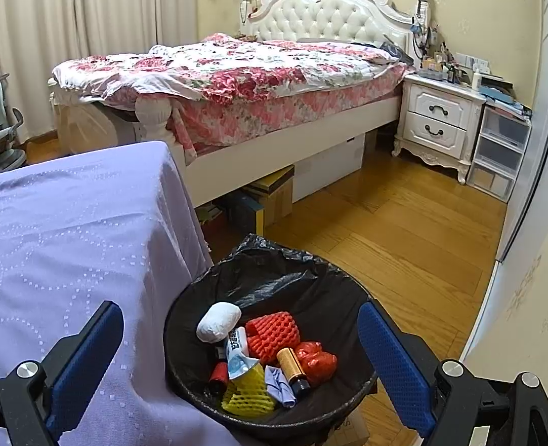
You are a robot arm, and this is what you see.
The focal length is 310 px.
Question: is pixel (453, 229) nearer to camera compared to pixel (6, 157)
Answer: yep

Question: Depth-wise, pixel (149, 136) or pixel (330, 222): which comes first?
Answer: pixel (149, 136)

Question: What distance separates pixel (61, 105) from the camera?
Answer: 158 cm

Question: Which is at a greater distance from the camera, pixel (341, 162) or pixel (271, 190)?
Answer: pixel (341, 162)

